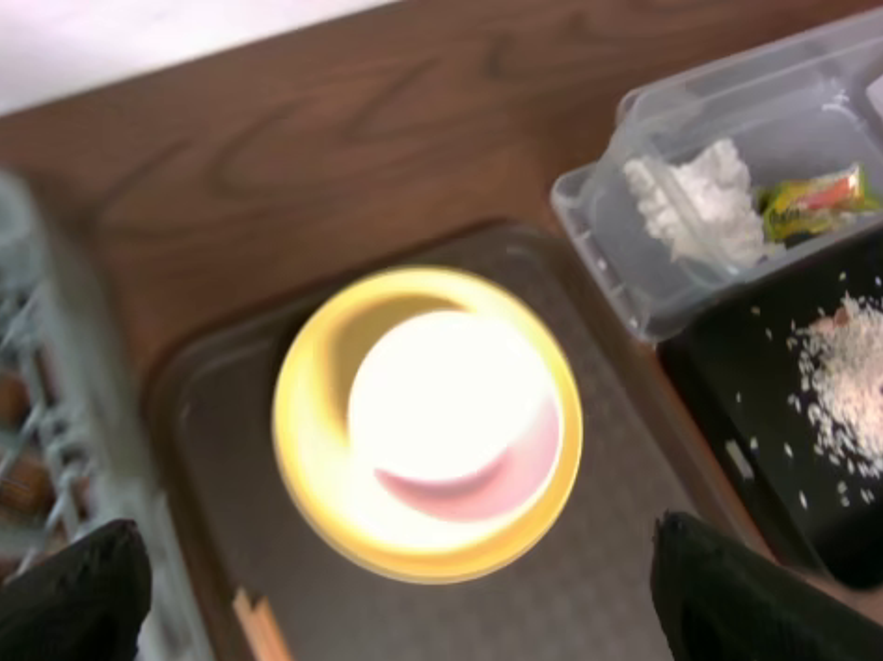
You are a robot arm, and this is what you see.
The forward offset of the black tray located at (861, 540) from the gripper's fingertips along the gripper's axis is 223 millimeters.
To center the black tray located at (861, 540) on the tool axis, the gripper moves 307 millimeters to the right and 220 millimeters down.
